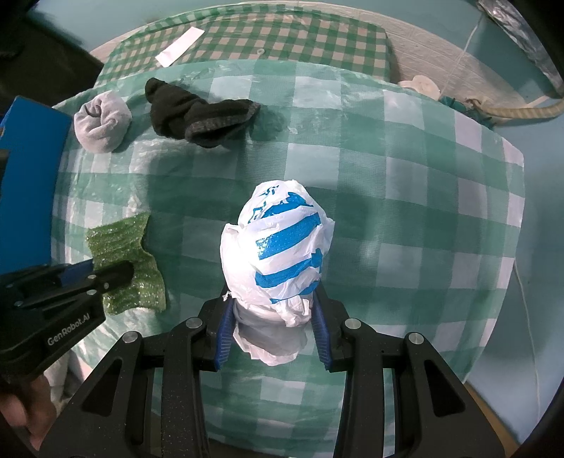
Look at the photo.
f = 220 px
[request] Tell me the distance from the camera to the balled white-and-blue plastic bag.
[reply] 0.082 m.
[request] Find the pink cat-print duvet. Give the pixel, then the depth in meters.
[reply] I can't find the pink cat-print duvet in this picture.
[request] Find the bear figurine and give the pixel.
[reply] This photo doesn't show any bear figurine.
